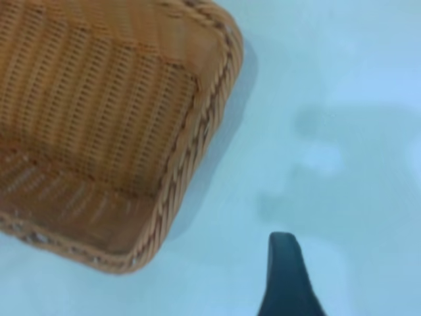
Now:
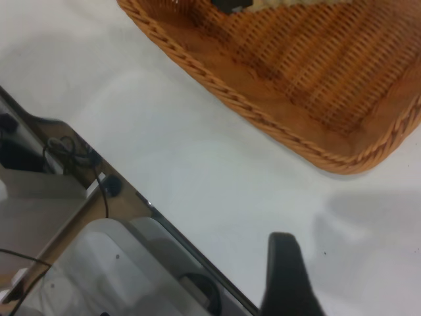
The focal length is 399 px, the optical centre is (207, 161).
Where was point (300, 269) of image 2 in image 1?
on the gripper
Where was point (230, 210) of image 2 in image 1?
[71, 304]
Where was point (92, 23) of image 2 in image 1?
out of view
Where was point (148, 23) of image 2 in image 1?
out of view
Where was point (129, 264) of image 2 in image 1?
out of view
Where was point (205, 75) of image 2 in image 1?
out of view
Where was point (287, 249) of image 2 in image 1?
on the gripper
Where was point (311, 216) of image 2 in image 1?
[150, 286]
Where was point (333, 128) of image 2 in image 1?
[138, 194]
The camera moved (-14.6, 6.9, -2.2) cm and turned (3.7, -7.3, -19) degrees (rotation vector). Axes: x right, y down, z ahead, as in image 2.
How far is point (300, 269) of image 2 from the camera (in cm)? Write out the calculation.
Match in image 1: it moves with the camera, so can't triangulate
Depth ≈ 10.2 cm
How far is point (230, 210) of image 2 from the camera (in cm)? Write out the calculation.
Match in image 1: (71, 304)
Lens distortion: small
Corrected for the turn = (71, 304) rotated by (-3.7, 7.3, 19) degrees = (81, 283)
Disparity in x = 81 − 230 = -149 px
Pixels from centre = 81 − 207 = -126 px
Depth = (focal length × move right − pixels from centre × move ahead) ÷ disparity = (399 × (-14.6) − (-126) × (-2.2)) ÷ (-149) = (-5825.4 − 277.2) ÷ (-149) = -6102.6 ÷ (-149) = 41.0 cm
